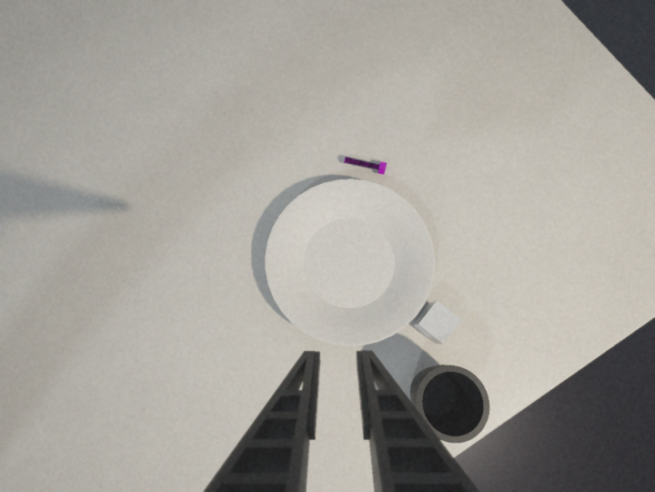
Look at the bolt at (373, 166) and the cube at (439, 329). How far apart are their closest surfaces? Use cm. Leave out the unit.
13.8
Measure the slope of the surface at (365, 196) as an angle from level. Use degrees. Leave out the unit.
32
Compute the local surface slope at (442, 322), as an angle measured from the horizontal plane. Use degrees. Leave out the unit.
0
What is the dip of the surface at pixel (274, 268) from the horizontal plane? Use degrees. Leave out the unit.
32
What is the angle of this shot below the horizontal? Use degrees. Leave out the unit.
77
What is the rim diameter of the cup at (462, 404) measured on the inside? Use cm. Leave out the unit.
4.7
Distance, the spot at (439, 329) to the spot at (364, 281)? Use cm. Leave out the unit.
8.2
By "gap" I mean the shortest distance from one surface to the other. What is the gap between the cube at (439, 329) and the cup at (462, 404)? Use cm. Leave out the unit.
1.7
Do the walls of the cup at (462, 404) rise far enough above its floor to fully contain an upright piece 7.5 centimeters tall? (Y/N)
N.
